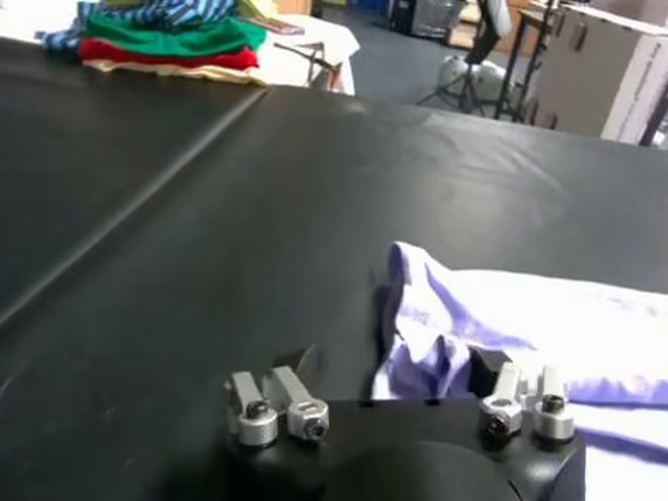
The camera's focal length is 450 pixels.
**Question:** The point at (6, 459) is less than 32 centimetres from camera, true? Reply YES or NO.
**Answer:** YES

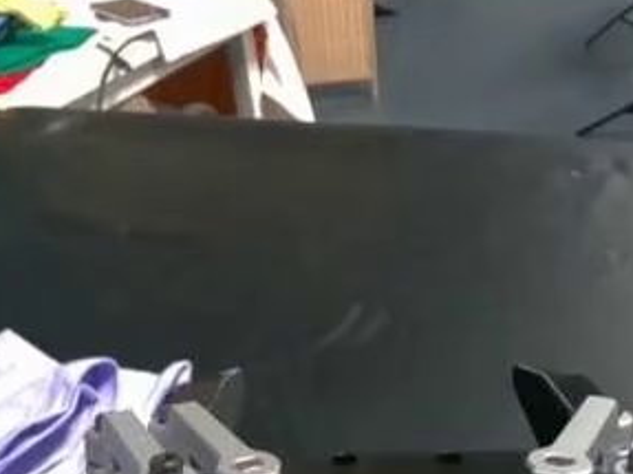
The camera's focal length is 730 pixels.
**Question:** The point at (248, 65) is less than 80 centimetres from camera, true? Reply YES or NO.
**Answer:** NO

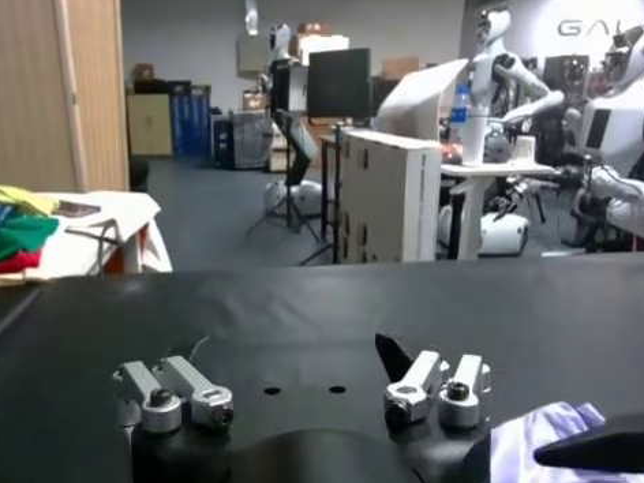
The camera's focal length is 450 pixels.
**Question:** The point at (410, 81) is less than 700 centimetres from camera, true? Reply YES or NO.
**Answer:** YES

